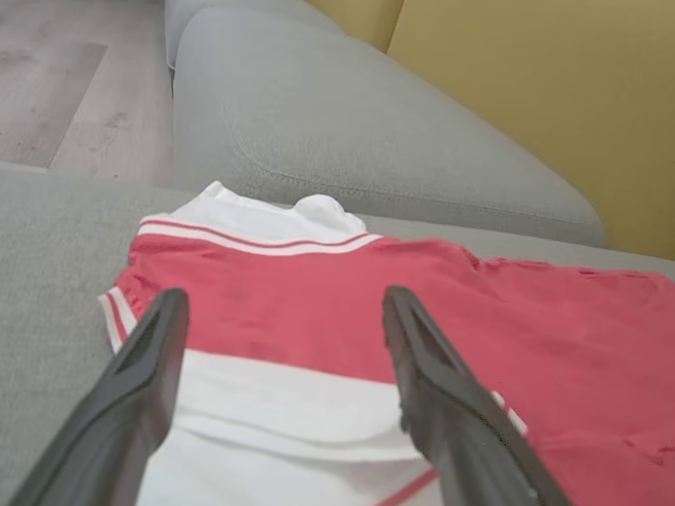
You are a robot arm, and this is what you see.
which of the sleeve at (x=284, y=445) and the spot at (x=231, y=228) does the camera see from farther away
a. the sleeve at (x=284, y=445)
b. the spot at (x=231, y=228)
b
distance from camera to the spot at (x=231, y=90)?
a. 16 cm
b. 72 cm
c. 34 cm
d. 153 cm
b
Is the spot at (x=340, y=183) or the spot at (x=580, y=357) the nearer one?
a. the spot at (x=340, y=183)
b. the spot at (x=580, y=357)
b
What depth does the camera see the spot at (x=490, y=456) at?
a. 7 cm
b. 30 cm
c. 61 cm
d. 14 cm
a
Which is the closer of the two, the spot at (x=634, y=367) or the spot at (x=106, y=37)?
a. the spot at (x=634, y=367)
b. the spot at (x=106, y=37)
a
